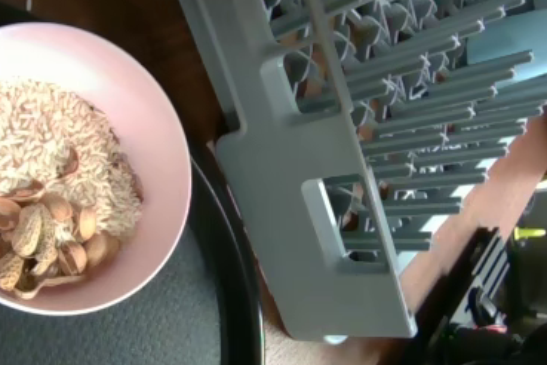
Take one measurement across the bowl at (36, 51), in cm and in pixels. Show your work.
Real size ≈ 11.8 cm
Opposite edges: (48, 24), (48, 313)
Size in the image = 313 - 24 = 289 px
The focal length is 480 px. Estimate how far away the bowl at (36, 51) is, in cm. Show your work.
Distance from the camera = focal length × real size / size in the image = 480 × 11.8 / 289 = 19.6 cm
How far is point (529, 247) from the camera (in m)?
2.588
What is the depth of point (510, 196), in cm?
67.0
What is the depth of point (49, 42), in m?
0.204
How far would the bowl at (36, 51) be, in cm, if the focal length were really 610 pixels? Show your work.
Distance from the camera = focal length × real size / size in the image = 610 × 11.8 / 289 = 24.9 cm
